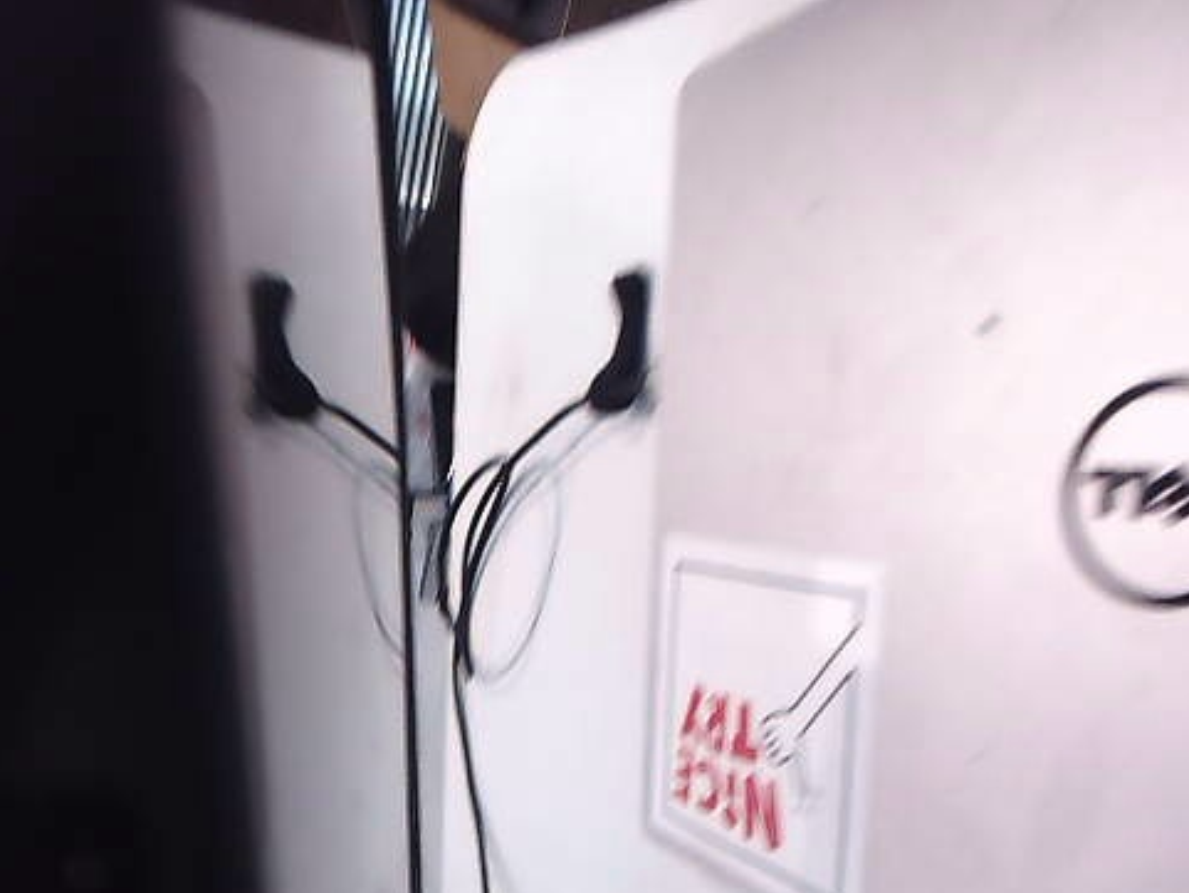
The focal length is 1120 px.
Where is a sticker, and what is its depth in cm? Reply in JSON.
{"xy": [765, 629], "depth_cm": 29.8}
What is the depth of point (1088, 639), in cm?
21.1
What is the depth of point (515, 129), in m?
0.472
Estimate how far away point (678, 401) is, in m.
0.332
